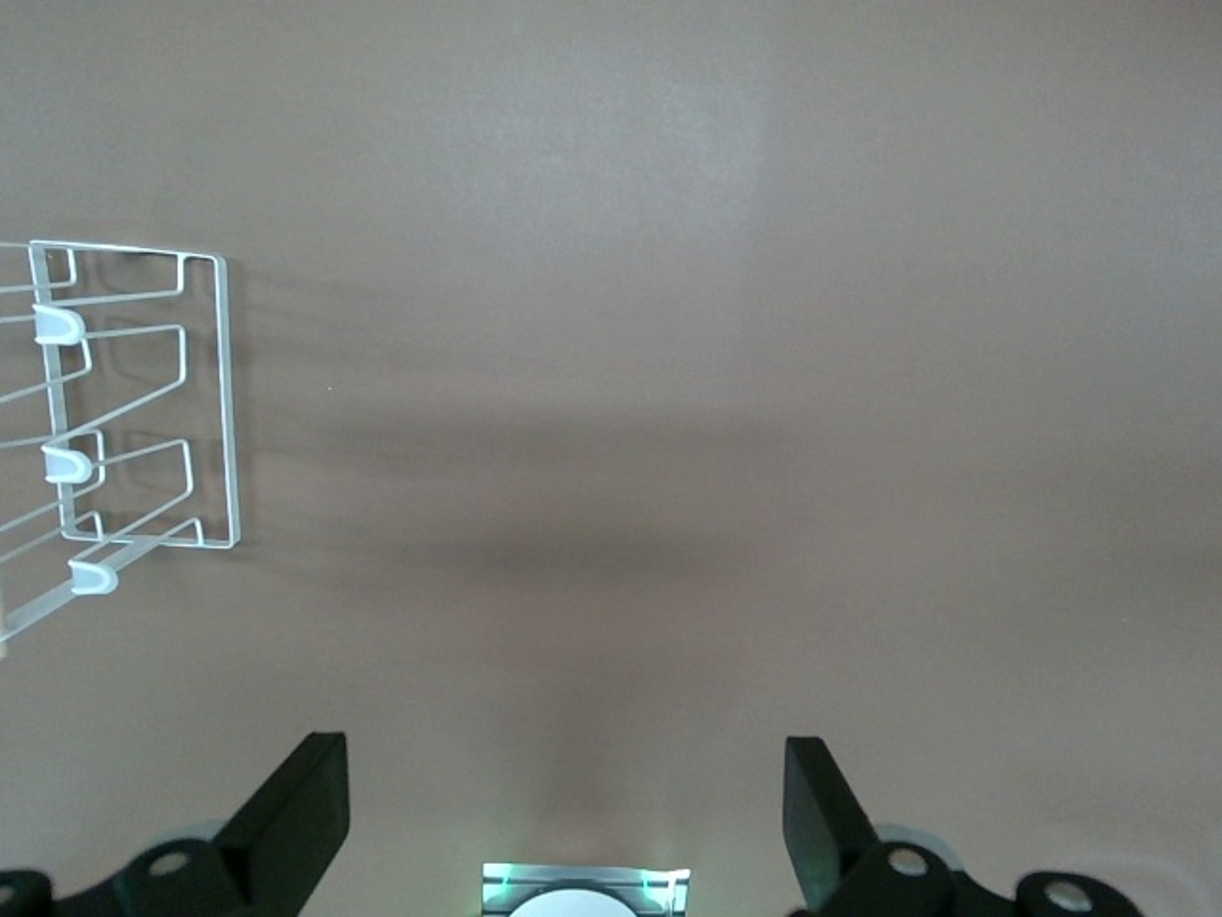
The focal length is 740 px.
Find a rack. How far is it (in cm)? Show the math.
Position in the image: (125, 323)
Edges: (120, 245), (120, 574)
Span in the image = 574 - 245 = 329 px
True span ≈ 24.3 cm
Distance from the camera = focal length * true span / span in the image = 740 * 24.3 / 329 = 54.7 cm
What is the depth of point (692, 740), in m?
0.663
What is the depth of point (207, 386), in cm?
56.1
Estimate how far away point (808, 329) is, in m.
0.561
